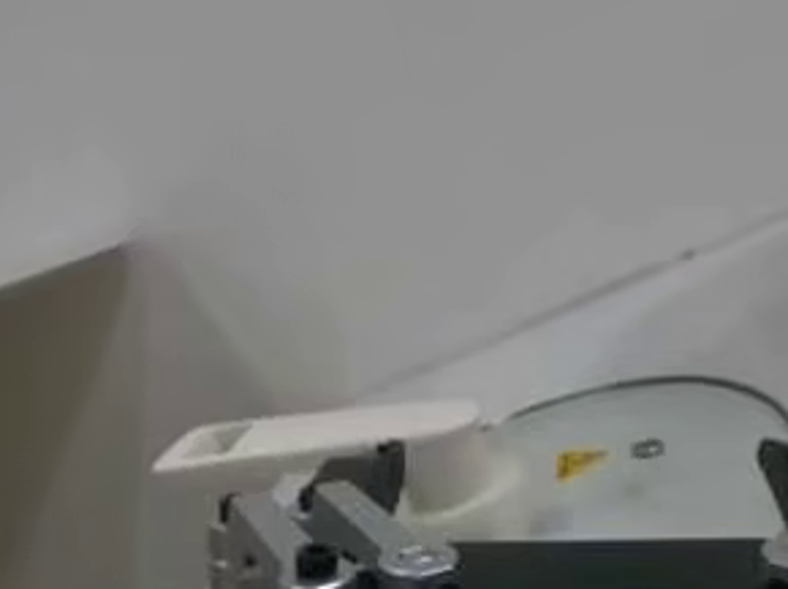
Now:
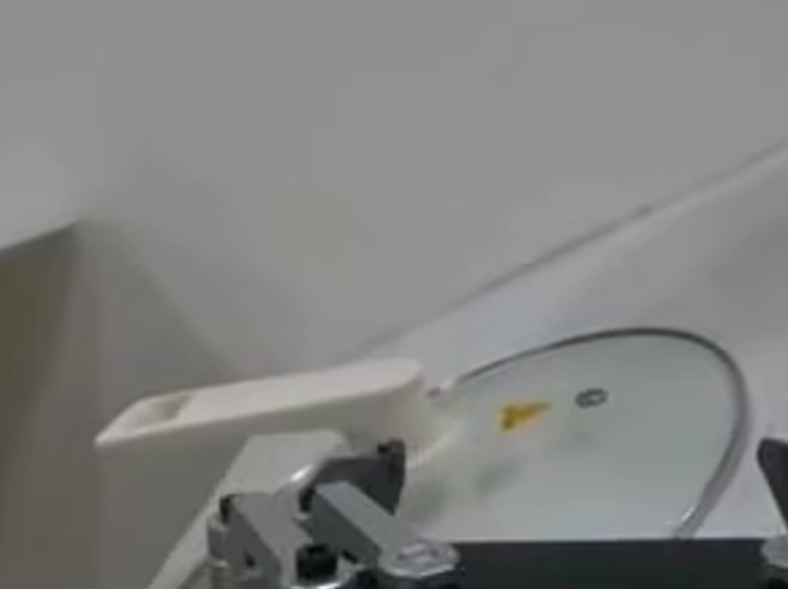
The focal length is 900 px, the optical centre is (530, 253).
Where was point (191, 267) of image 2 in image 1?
[238, 291]
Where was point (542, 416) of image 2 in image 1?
[598, 465]
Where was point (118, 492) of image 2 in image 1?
[154, 511]
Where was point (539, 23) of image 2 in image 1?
[593, 63]
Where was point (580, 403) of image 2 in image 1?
[636, 453]
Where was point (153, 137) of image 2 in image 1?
[208, 161]
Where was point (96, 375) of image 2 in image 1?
[139, 394]
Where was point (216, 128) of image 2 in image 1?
[270, 156]
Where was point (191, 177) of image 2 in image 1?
[243, 203]
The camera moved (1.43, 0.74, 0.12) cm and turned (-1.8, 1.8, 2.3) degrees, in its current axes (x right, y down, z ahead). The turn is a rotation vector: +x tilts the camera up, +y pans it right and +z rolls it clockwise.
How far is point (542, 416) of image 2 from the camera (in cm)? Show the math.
Match in image 1: (598, 465)
Lens distortion: small
Corrected for the turn = (598, 465) rotated by (1.8, -1.8, -2.3) degrees = (577, 433)
Shift in x = 577 − 542 = 35 px
Pixels from centre = 577 − 530 = 47 px
Depth = (focal length × move right − pixels from centre × move ahead) / shift = (900 × 1.43 − 47 × 0.12) / 35 = (1287 − 5.64) / 35 = 1281.36 / 35 = 36.6 cm
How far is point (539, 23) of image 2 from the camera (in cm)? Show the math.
Match in image 1: (593, 63)
Lens distortion: small
Corrected for the turn = (593, 63) rotated by (1.8, -1.8, -2.3) degrees = (557, 32)
Shift in x = 557 − 539 = 18 px
Pixels from centre = 557 − 530 = 27 px
Depth = (focal length × move right − pixels from centre × move ahead) / shift = (900 × 1.43 − 27 × 0.12) / 18 = (1287 − 3.24) / 18 = 1283.76 / 18 = 71.3 cm
